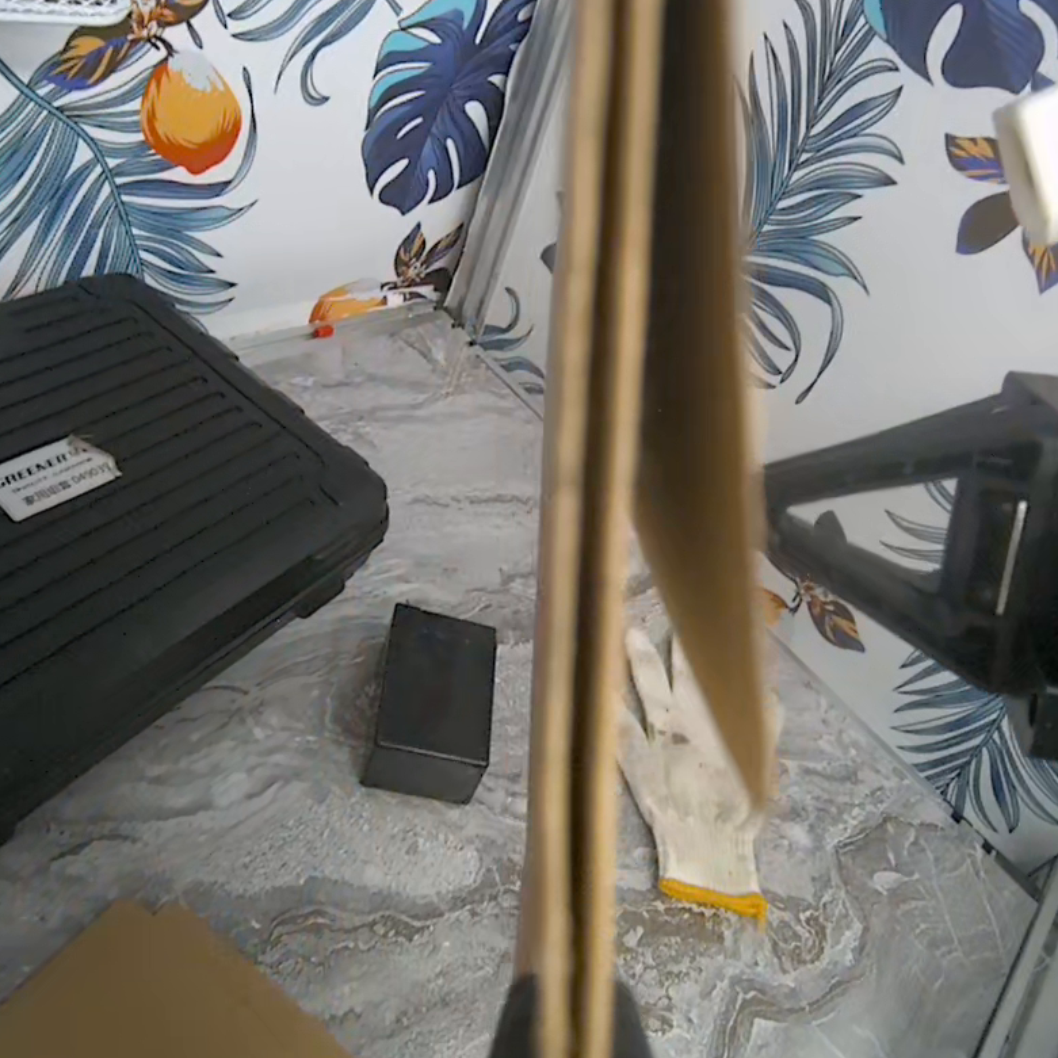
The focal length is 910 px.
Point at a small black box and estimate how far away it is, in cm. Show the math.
Pixel: (439, 667)
Opposite edges: (420, 794), (452, 618)
Size in pixels = √((452 − 420)² + (794 − 618)²) = 179 px
Physical size ≈ 10.7 cm
Distance = focal length × physical size ÷ size in pixels = 910 × 10.7 ÷ 179 = 54.4 cm
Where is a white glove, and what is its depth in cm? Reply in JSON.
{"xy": [683, 779], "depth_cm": 62.9}
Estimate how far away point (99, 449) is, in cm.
53.8
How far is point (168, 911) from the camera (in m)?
0.456
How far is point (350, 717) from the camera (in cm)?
57.1
